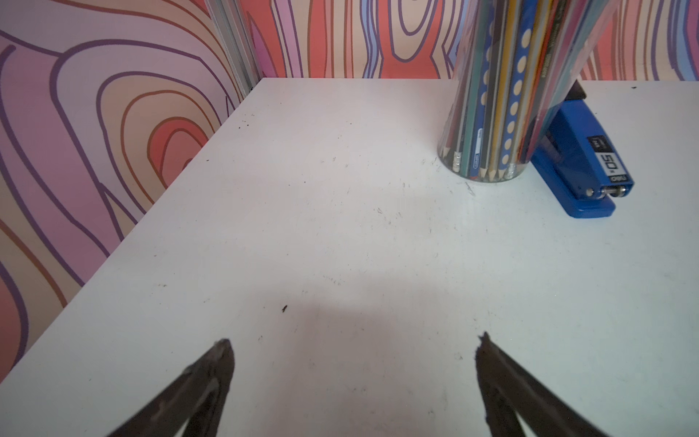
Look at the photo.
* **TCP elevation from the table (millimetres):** 66
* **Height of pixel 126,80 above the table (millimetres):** 76
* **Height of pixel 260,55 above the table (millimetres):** 22
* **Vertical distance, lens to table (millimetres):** 172
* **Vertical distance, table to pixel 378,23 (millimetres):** 59
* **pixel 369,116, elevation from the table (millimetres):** 0
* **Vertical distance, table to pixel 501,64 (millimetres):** 96
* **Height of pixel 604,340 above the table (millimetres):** 0
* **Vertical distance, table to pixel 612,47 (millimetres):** 25
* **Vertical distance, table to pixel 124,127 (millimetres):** 47
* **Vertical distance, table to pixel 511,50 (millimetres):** 105
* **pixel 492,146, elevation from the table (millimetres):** 39
